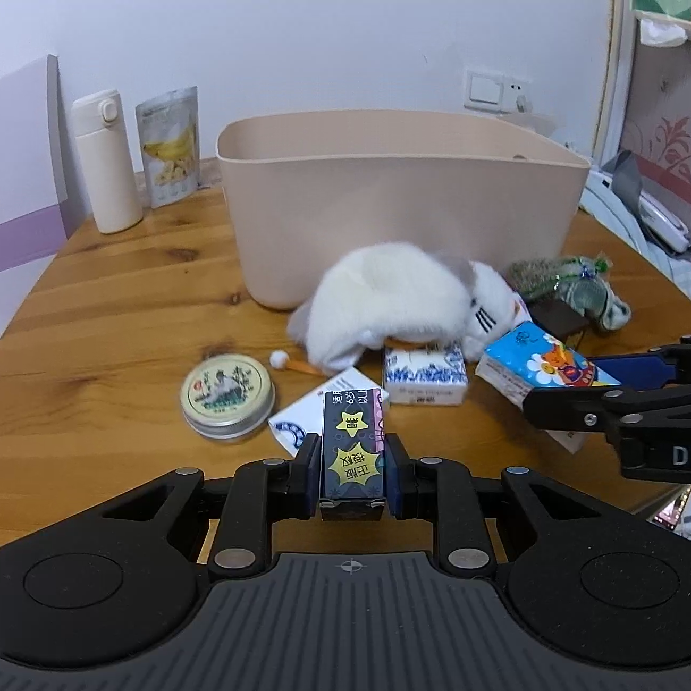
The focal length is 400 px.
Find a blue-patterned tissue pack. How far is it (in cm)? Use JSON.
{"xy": [425, 370], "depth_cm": 22.1}
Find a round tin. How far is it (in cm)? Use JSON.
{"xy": [226, 393], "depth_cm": 20.8}
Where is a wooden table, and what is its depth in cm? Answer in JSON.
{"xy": [103, 340], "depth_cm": 27.2}
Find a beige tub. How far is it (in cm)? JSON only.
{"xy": [402, 196], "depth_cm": 23.3}
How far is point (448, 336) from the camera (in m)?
0.206
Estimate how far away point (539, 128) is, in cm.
44.0
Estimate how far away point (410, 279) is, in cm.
20.7
